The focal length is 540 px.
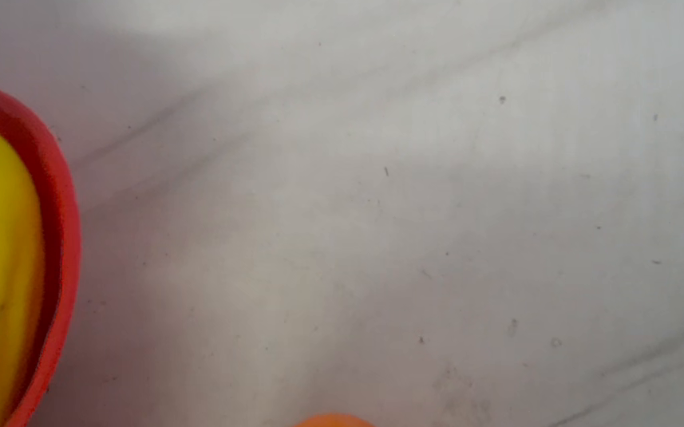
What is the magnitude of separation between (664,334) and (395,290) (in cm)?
7.0

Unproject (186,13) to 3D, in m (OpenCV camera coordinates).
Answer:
(-0.056, -0.068, 0.195)

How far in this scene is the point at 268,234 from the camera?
0.538 feet

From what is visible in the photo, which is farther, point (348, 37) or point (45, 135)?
point (348, 37)

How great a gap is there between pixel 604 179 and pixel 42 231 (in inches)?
5.70

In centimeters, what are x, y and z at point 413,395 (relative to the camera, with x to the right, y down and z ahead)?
(1.9, 4.5, 14.3)

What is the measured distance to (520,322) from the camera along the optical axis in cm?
14.3

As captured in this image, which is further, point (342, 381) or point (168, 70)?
point (168, 70)

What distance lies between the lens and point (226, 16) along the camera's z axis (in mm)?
192

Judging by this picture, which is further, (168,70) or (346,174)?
(168,70)

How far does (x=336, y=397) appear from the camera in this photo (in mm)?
146

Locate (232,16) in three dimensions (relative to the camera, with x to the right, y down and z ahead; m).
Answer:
(-0.039, -0.066, 0.191)

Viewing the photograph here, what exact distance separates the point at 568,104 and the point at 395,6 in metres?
0.06

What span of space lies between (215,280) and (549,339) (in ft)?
0.32

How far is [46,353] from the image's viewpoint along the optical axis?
4.35 inches

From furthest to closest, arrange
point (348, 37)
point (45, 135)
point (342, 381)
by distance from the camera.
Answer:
point (348, 37)
point (342, 381)
point (45, 135)

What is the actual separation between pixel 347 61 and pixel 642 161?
0.09 meters

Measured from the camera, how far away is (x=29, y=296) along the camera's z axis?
117mm

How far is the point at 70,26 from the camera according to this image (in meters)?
0.20

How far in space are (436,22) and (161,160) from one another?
0.327 ft

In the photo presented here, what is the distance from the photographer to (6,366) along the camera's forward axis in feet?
0.36

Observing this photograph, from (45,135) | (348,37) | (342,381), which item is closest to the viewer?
(45,135)

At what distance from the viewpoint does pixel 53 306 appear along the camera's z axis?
0.392 ft
